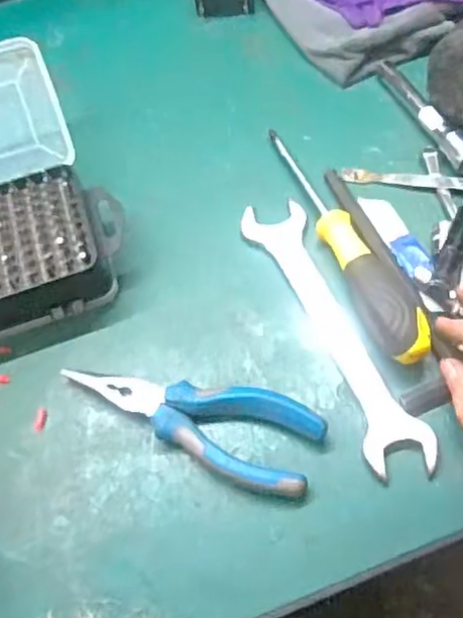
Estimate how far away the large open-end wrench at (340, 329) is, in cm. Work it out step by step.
Opposite edges: (288, 206), (434, 473)
Real size parallel to the image plane: about 18.9 cm
Apparent size = sqrt((434 - 288)^2 + (473 - 206)^2) = 304 px
Focal length: about 630 px
Depth = focal length * real size / apparent size = 630 * 18.9 / 304 = 39.2 cm
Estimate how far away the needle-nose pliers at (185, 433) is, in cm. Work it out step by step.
Opposite edges: (62, 370), (305, 494)
Real size parallel to the image plane: about 15.7 cm
Apparent size = sqrt((305 - 62)^2 + (494 - 370)^2) = 273 px
Depth = focal length * real size / apparent size = 630 * 15.7 / 273 = 36.2 cm
